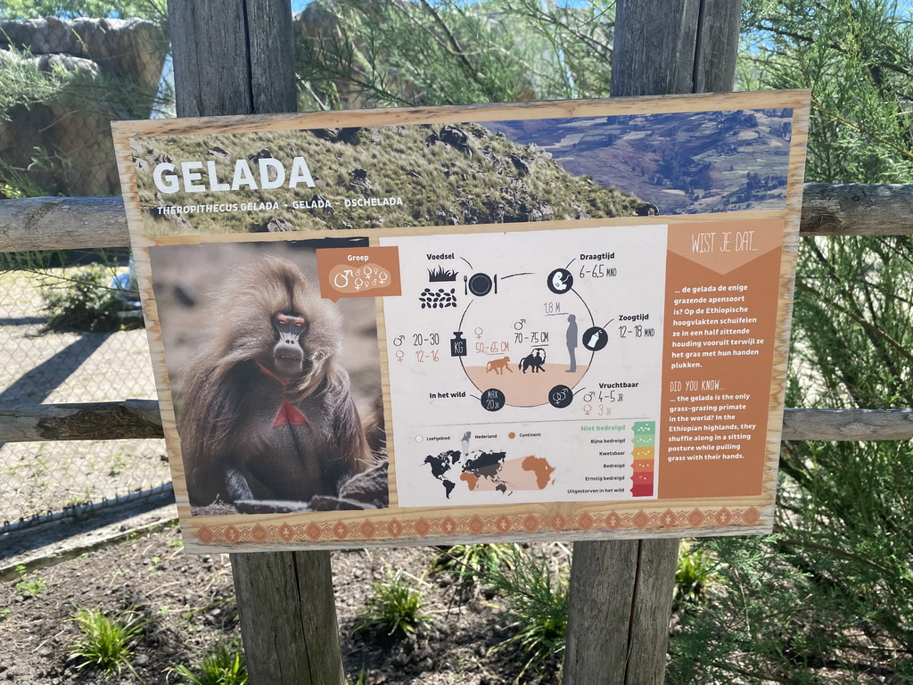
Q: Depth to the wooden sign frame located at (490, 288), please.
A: 107.4 centimetres
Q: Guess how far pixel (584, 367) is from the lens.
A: 110.5 centimetres
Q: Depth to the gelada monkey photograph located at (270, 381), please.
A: 111.3 centimetres
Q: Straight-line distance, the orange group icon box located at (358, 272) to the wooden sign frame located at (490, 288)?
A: 15.1 centimetres
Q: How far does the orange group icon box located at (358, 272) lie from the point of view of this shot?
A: 106.6 centimetres
